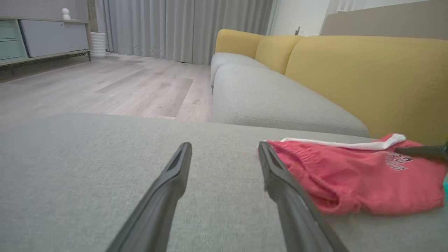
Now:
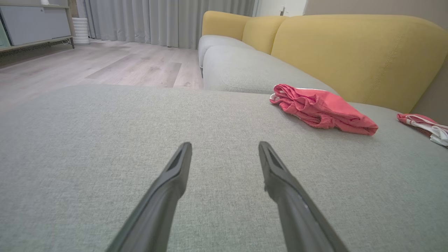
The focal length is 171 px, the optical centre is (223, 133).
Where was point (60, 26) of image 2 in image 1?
[78, 40]
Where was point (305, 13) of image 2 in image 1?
[322, 33]
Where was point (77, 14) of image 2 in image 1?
[96, 29]
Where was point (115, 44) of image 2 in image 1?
[131, 59]
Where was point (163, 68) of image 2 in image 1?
[174, 84]
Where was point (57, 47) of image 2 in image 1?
[74, 60]
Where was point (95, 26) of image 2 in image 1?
[113, 41]
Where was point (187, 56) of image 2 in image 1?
[200, 72]
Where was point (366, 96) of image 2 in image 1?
[399, 130]
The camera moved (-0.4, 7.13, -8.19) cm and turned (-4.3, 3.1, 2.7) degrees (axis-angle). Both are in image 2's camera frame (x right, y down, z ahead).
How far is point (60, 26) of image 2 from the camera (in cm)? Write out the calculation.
Same point in image 1: (78, 40)
Lens distortion: too large to triangulate
Depth ≈ 196.8 cm
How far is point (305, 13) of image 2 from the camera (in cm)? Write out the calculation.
Same point in image 1: (322, 33)
Lens distortion: small
Corrected for the turn = (322, 33) rotated by (4.3, -3.1, -2.7) degrees = (309, 14)
Disparity in x = 309 - 305 = 4 px, too small to triangulate
Depth ≈ 161.7 cm
